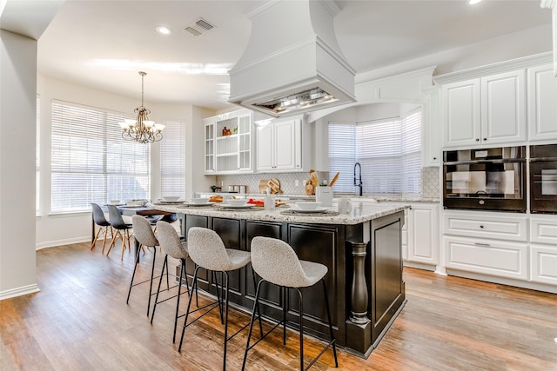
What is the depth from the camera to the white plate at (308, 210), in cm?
202.9
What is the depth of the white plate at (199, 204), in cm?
283.8
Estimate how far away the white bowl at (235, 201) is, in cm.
250.4
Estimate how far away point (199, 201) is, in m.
2.84
